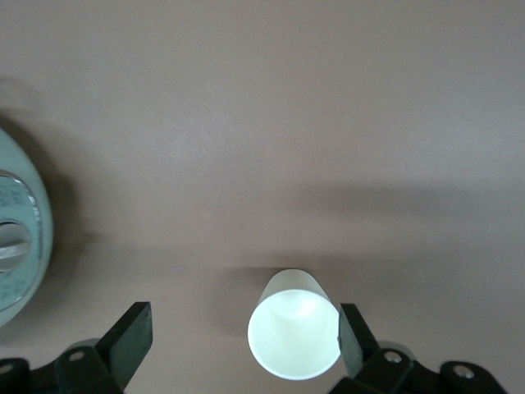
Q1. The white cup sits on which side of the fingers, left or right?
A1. right

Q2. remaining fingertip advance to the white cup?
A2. about 16.1 cm

